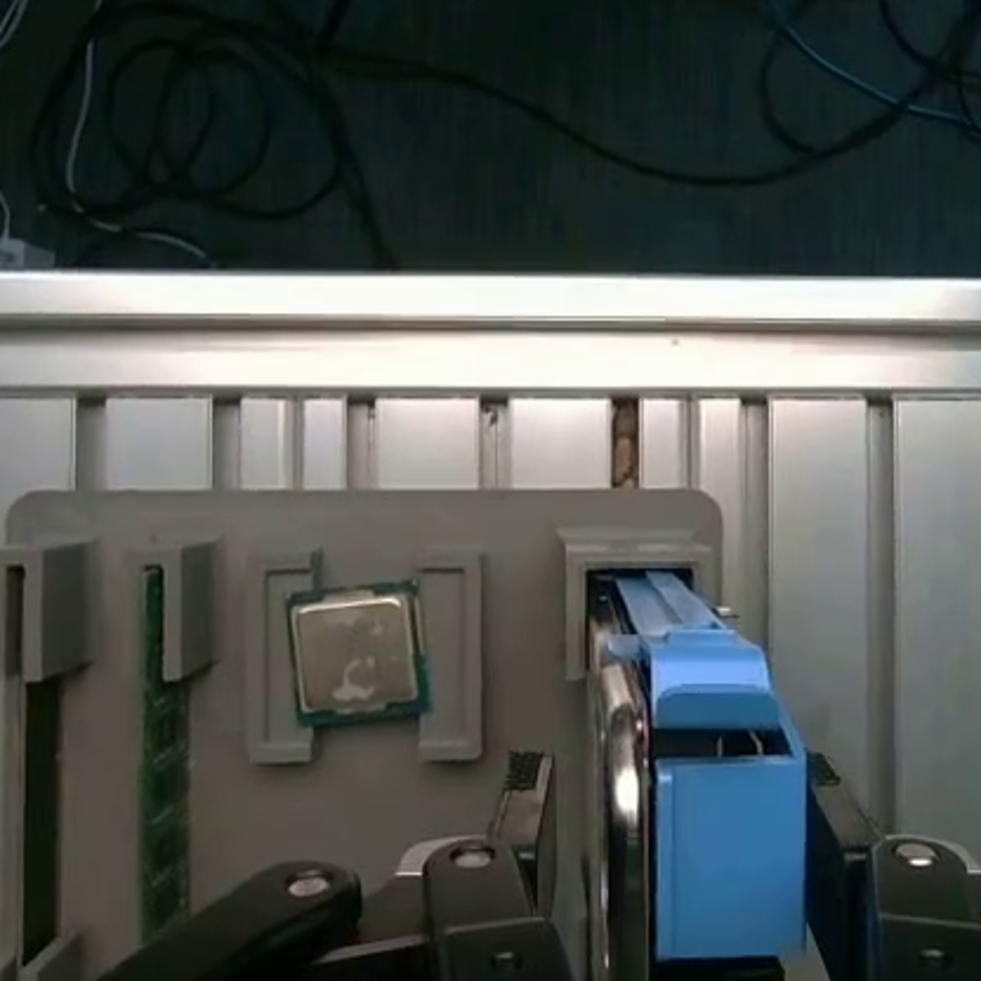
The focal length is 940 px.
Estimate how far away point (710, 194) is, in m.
1.169
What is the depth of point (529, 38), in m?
1.150
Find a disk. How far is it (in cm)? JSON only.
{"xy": [701, 689], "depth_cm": 12.9}
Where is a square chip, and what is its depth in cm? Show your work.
Pixel: (357, 652)
Opposite edges: (292, 660), (424, 646)
Size in pixels = √((424 - 292)² + (660 - 646)²) = 133 px
Physical size ≈ 3.7 cm
Distance = focal length × physical size / size in pixels = 940 × 3.7 / 133 = 26.2 cm
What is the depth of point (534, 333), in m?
0.290
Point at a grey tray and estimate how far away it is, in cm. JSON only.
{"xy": [227, 545], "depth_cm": 27.3}
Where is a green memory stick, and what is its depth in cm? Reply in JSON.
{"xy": [161, 755], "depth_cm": 25.4}
